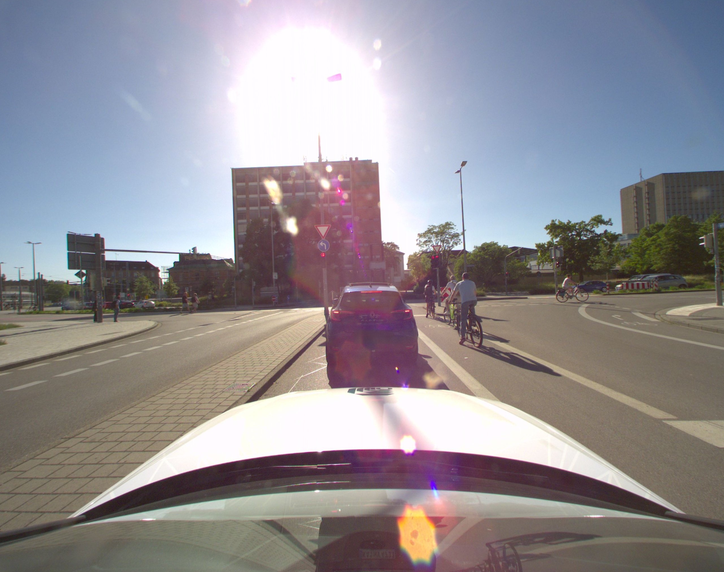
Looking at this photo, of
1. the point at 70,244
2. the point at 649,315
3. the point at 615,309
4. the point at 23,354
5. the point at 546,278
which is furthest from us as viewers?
the point at 546,278

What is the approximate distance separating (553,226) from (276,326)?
50.5 meters

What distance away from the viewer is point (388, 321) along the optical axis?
500cm

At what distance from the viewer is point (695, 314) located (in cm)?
993

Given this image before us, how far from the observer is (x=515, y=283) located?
4532cm

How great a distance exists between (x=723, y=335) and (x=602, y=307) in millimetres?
6880

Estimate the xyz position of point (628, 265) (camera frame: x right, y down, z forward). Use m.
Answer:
(53.74, -4.01, 54.22)

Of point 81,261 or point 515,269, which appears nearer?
point 81,261

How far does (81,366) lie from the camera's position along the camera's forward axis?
6318 mm

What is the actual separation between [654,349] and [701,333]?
3.15m

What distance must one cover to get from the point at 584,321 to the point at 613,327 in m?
1.56

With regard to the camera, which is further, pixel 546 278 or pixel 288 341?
pixel 546 278

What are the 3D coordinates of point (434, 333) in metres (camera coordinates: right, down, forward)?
(2.26, 1.46, 8.50)

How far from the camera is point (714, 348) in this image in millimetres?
5824

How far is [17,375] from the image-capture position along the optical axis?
5830 mm

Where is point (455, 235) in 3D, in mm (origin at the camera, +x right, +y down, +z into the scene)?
(22446, -11934, 65499)

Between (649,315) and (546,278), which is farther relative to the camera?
(546,278)

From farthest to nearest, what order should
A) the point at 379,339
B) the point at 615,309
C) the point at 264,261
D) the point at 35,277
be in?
1. the point at 35,277
2. the point at 264,261
3. the point at 615,309
4. the point at 379,339

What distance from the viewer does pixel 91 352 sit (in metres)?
7.97

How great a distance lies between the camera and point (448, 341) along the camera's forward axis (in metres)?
7.29

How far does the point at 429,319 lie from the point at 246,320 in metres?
9.45

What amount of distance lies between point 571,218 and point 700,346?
47.4 meters

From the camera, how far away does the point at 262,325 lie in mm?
11632
